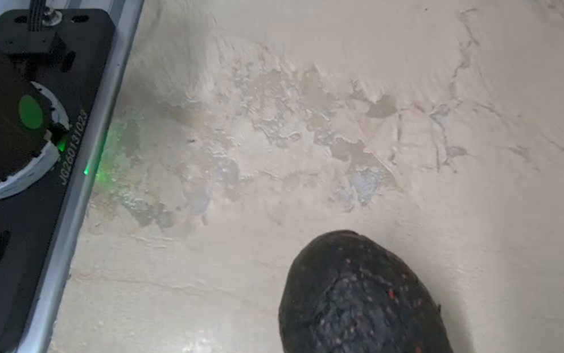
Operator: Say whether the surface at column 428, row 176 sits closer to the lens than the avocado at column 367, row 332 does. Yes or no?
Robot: No
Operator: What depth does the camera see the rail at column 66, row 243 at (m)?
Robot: 0.212
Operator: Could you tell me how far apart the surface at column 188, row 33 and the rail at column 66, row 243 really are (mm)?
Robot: 142
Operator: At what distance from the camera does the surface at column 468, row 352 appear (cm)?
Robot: 15.4
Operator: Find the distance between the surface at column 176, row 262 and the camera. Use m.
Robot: 0.197
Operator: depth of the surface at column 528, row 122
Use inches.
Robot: 8.0
